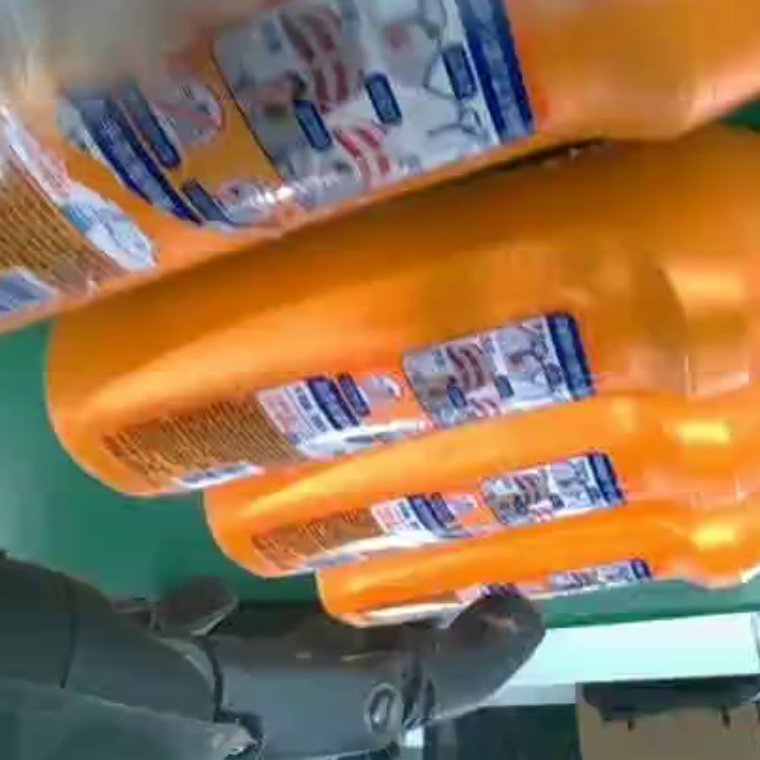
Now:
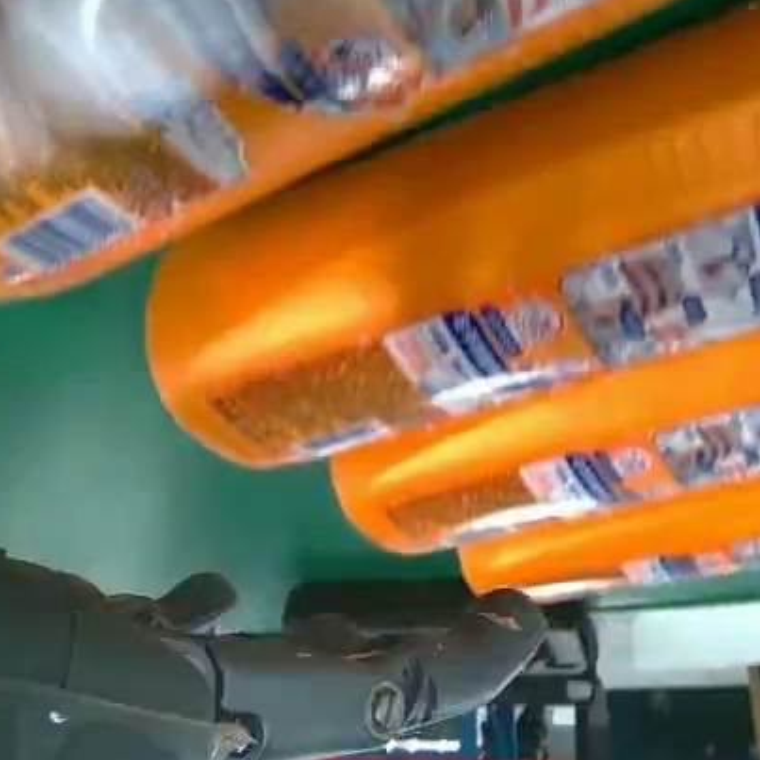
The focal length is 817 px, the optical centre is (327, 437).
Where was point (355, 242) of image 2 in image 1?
[235, 315]
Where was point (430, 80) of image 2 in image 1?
[301, 213]
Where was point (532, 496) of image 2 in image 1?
[380, 529]
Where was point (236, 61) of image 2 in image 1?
[151, 189]
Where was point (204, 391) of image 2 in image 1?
[97, 429]
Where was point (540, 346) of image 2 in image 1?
[384, 408]
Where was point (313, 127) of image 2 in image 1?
[210, 237]
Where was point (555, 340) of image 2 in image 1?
[396, 404]
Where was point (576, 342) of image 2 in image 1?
[413, 406]
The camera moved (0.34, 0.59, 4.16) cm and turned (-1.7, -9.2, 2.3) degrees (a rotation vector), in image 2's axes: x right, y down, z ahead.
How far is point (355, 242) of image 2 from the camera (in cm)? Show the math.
Match in image 1: (235, 315)
Lens distortion: small
Corrected for the turn = (235, 315) rotated by (1.7, 9.2, -2.3) degrees = (361, 292)
Disparity in y = 292 − 242 = 50 px
Pixels from centre = 292 − 437 = -145 px
Depth = (focal length × move down − pixels from centre × move ahead) ÷ disparity = (817 × 0.59 − (-145) × 4.16) ÷ 50 = (482.03 − (-603.2)) ÷ 50 = 1085.23 ÷ 50 = 21.7 cm
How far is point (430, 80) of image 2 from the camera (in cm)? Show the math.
Match in image 1: (301, 213)
Lens distortion: small
Corrected for the turn = (301, 213) rotated by (1.7, 9.2, -2.3) degrees = (423, 184)
Disparity in y = 184 − 80 = 104 px
Pixels from centre = 184 − 437 = -253 px
Depth = (focal length × move down − pixels from centre × move ahead) ÷ disparity = (817 × 0.59 − (-253) × 4.16) ÷ 104 = (482.03 − (-1052.48)) ÷ 104 = 1534.51 ÷ 104 = 14.8 cm
